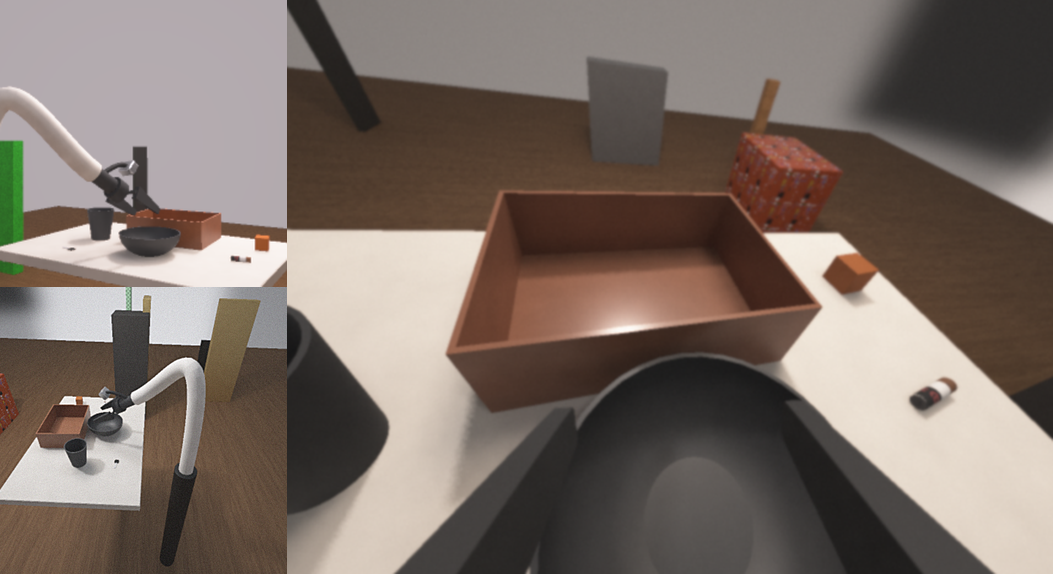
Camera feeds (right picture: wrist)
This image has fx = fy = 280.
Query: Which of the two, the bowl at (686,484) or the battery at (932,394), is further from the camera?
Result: the battery
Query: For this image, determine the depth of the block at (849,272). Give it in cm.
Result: 33.5 cm
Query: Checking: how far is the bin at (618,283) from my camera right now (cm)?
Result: 30.8 cm
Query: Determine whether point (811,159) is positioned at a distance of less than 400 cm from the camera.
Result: yep
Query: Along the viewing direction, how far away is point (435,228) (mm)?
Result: 1505 mm
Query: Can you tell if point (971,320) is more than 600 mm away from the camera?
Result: yep
